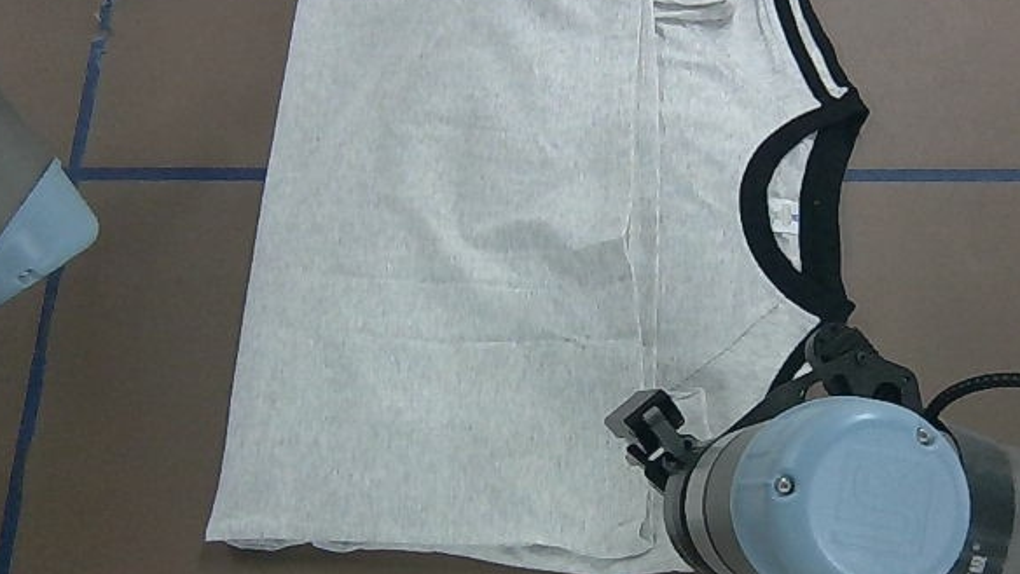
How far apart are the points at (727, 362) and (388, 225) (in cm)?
26.1
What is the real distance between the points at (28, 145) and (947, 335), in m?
0.58
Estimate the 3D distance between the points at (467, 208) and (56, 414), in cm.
31.1
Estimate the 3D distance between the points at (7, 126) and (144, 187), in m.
0.27
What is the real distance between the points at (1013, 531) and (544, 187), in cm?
51.8
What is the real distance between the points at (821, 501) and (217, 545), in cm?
51.8
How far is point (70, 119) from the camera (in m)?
0.91
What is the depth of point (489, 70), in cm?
92.5
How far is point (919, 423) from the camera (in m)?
0.43
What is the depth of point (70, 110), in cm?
90.8
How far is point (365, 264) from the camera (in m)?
0.87
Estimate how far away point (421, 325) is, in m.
0.85
